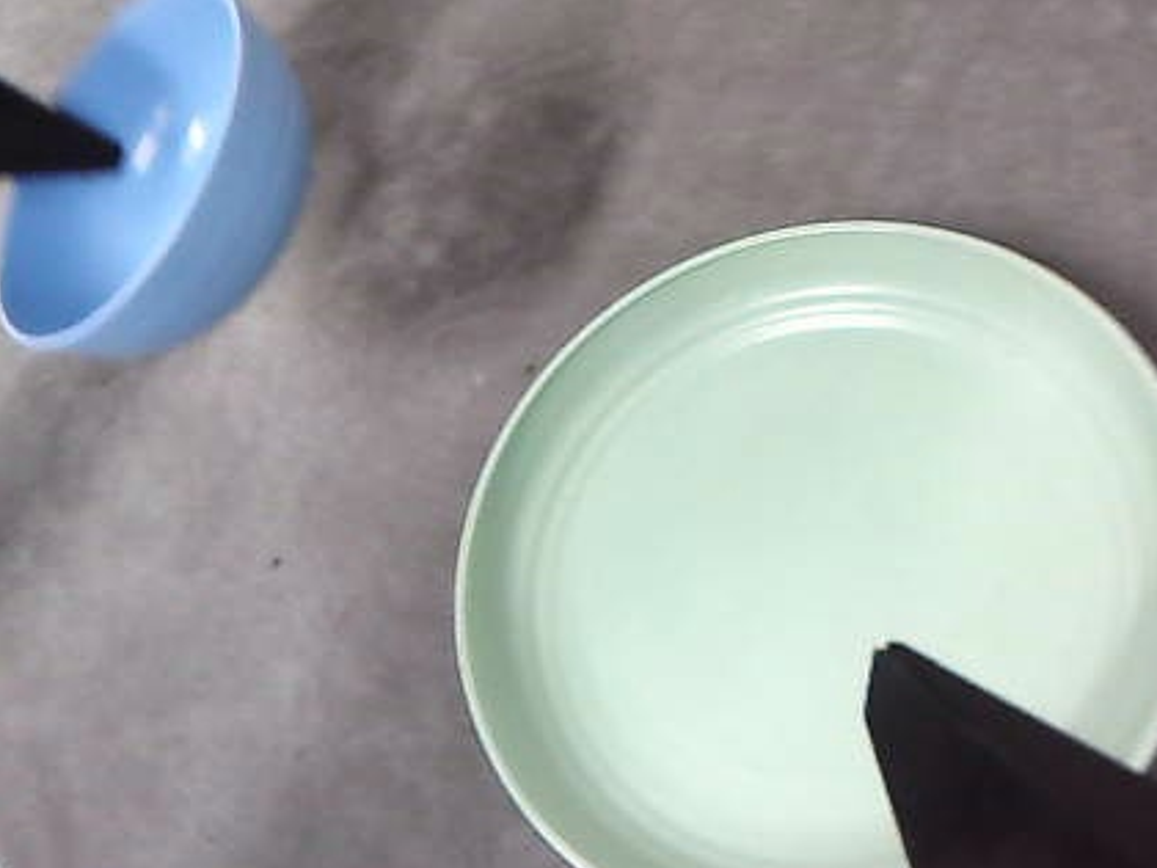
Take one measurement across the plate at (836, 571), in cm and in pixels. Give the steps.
True span ≈ 19.6 cm
Edge pixels: (522, 809), (1134, 339)
Span in the image = √((1134 − 522)² + (809 − 339)²) = 772 px
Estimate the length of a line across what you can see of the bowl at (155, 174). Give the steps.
True span ≈ 11.5 cm
Edge pixels: (83, 353), (247, 13)
Span in the image = √((247 − 83)² + (353 − 13)²) = 377 px
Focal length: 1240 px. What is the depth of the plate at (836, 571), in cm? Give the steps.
Depth = focal length × true span / span in the image = 1240 × 19.6 / 772 = 31.5 cm
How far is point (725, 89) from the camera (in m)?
0.438
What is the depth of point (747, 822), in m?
0.329
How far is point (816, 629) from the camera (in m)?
0.338
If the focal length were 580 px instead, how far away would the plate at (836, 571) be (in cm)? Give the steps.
Depth = focal length × true span / span in the image = 580 × 19.6 / 772 = 14.7 cm
